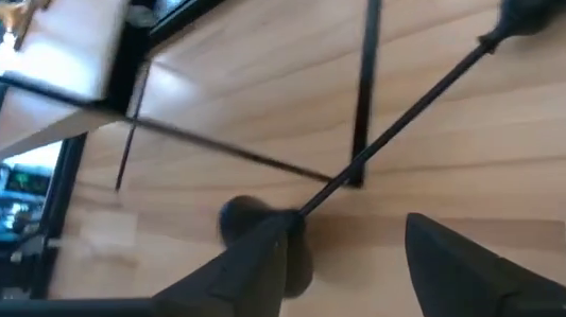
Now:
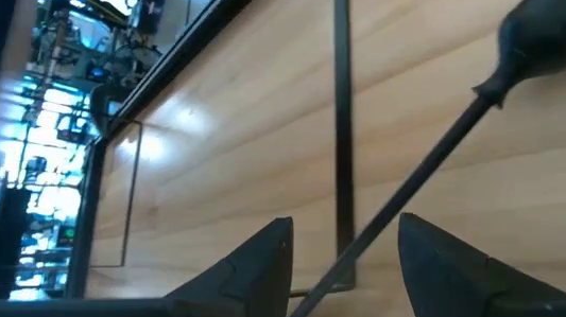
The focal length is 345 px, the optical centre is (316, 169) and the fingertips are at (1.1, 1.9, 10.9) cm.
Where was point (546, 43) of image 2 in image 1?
[530, 10]
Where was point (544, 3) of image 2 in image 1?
out of view
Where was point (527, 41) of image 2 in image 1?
[519, 9]
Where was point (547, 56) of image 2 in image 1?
[531, 20]
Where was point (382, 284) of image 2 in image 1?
[388, 186]
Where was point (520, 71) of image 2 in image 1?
[512, 28]
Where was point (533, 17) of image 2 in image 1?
out of view
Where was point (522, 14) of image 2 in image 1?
out of view
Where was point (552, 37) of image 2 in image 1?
[536, 7]
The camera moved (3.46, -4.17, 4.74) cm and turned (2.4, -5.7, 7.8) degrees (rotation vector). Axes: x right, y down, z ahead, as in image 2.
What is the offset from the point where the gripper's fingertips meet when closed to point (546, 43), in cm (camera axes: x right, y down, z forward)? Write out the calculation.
Same point in image 1: (530, 10)
Lens distortion: small
Without the rotation = (530, 10) rotated by (-2.4, 5.7, -7.8) degrees = (551, -14)
Shift in y = -14 − 43 = -57 px
Pixels from centre = -14 − 169 = -183 px
Depth = (focal length × move down − pixels from centre × move ahead) ÷ shift = (345 × (-4.17) − (-183) × 4.74) ÷ (-57) = (-1438.65 − (-867.42)) ÷ (-57) = -571.23 ÷ (-57) = 10.0 cm
Right of the camera = (x − centre x) × depth ÷ focal length = (546 − 316) × 10.0 ÷ 345 = 6.7 cm
Down from the camera = (y − centre y) × depth ÷ focal length = (43 − 169) × 10.0 ÷ 345 = -3.7 cm
Offset = (right, down, depth) − fingertips = (6.7, -3.7, 10.0) − (1.1, 1.9, 10.9) = (5.6, -5.6, -0.9) cm
Is that point where the fingertips would close? no
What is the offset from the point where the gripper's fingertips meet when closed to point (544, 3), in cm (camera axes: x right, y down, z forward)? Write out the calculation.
Same point in image 1: out of view, so can't triangulate
Estimated depth ≈ 9.9 cm
Right of the camera = (x − centre x) × depth ÷ focal length = (544 − 316) × 9.9 ÷ 345 = 6.5 cm
Down from the camera = (y − centre y) × depth ÷ focal length = (3 − 169) × 9.9 ÷ 345 = -4.8 cm
Offset = (right, down, depth) − fingertips = (6.5, -4.8, 9.9) − (1.1, 1.9, 10.9) = (5.4, -6.7, -1.0) cm
Is that point where the fingertips would close? no
